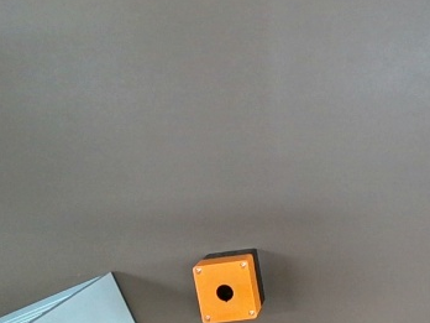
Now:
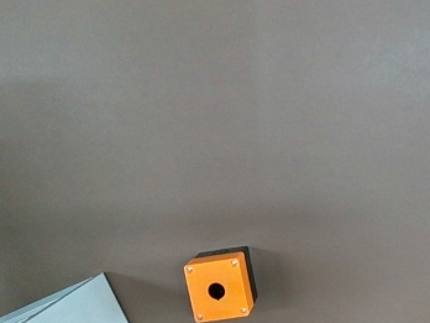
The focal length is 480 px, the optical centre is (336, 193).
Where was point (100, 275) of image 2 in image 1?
[108, 274]
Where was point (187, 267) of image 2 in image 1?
[196, 269]
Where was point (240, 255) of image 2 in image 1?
[249, 257]
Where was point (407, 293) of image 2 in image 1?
[414, 299]
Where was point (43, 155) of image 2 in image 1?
[54, 153]
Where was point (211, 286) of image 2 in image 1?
[220, 288]
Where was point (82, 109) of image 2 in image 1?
[94, 108]
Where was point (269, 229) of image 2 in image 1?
[278, 232]
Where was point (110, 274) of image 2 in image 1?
[118, 273]
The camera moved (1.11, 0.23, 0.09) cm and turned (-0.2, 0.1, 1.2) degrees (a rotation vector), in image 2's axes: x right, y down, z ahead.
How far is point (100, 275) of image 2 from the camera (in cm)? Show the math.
Same point in image 1: (108, 274)
Lens distortion: small
Without the rotation = (108, 274) rotated by (0.2, -0.1, -1.2) degrees = (109, 277)
Disparity in x = 109 - 100 = 9 px, too small to triangulate
Estimated depth ≈ 65.6 cm
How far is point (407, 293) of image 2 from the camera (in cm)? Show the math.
Same point in image 1: (414, 299)
Lens distortion: small
Without the rotation = (414, 299) rotated by (0.2, -0.1, -1.2) degrees = (415, 296)
Disparity in x = 415 - 407 = 8 px, too small to triangulate
Estimated depth ≈ 66.1 cm
